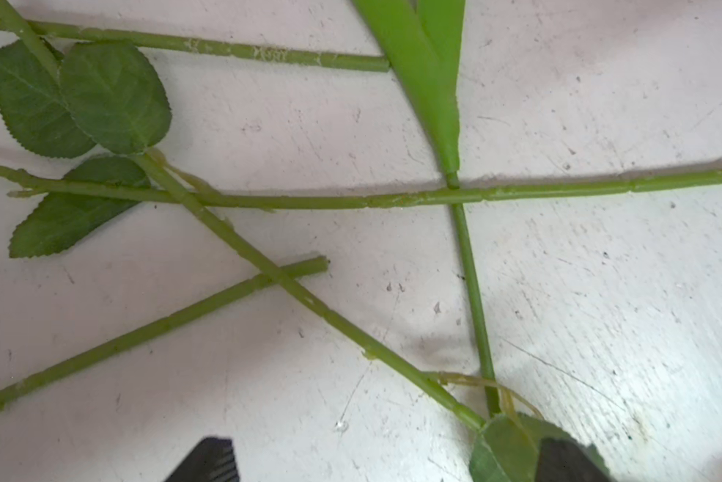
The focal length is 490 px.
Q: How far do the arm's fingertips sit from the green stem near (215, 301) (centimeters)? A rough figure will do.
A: 11
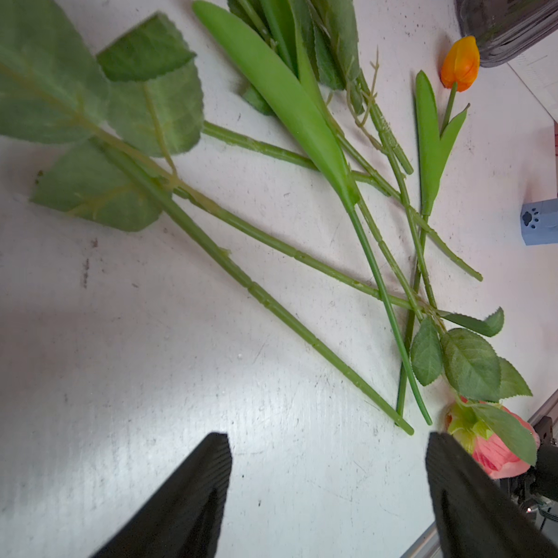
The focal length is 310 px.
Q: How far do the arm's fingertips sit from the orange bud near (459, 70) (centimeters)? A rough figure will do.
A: 33
